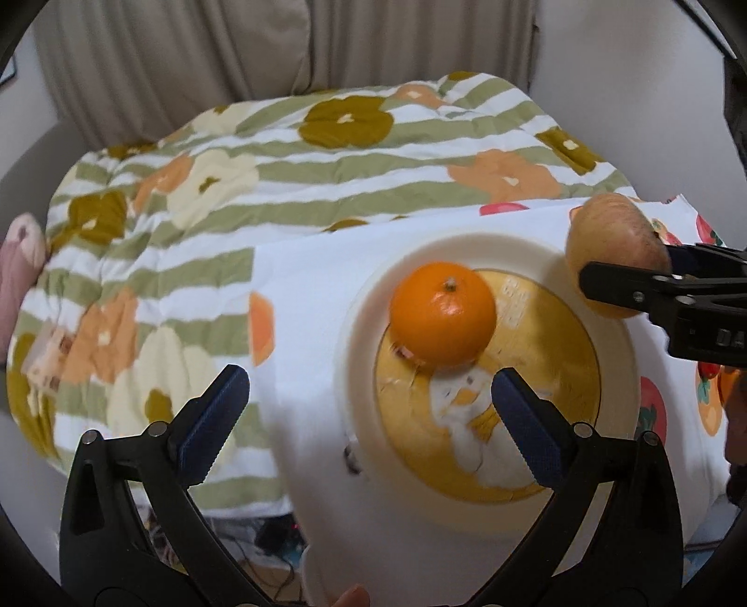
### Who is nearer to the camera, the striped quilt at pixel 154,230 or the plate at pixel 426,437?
The plate.

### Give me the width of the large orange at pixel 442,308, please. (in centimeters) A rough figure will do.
Roughly 6 centimeters.

